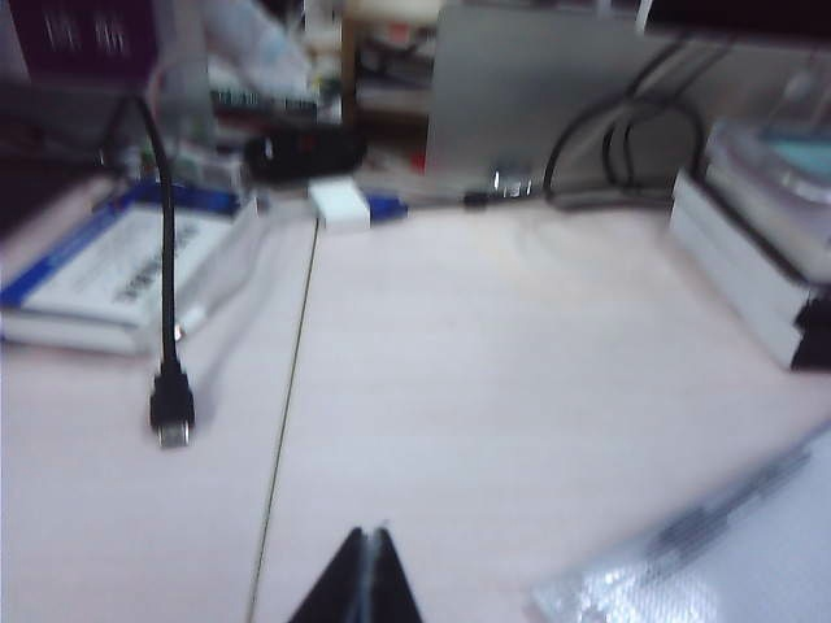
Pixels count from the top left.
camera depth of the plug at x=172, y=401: 293 mm
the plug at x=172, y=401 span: 44 mm
